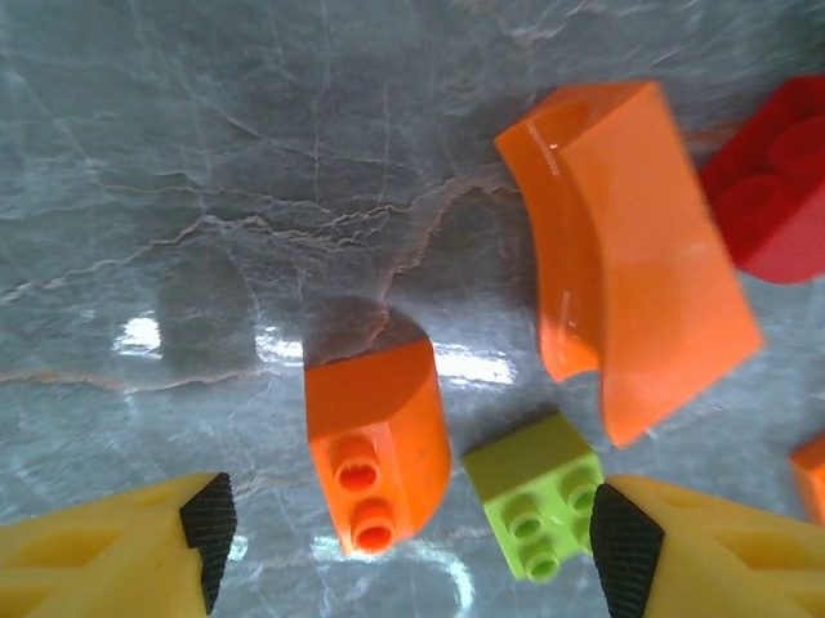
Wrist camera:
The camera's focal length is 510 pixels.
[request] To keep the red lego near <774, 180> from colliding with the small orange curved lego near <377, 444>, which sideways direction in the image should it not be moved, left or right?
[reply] left
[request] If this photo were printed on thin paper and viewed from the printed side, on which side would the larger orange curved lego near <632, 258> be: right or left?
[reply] right
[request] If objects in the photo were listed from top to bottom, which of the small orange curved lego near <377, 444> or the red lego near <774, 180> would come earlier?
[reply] the red lego
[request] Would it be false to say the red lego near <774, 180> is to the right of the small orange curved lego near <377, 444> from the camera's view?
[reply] no
